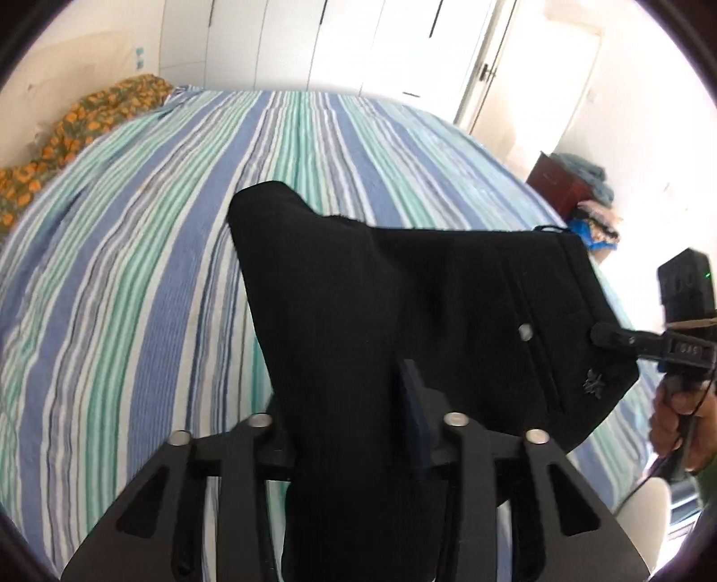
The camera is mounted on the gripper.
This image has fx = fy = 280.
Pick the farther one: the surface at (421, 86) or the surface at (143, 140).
the surface at (421, 86)
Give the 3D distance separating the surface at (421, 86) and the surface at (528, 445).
237.1 cm
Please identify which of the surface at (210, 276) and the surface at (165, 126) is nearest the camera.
the surface at (210, 276)
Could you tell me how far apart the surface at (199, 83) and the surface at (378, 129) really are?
166.6 cm
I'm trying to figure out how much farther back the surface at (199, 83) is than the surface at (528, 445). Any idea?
129.0 cm
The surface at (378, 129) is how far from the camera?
83.9 cm
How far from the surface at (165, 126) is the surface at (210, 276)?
75.9 cm
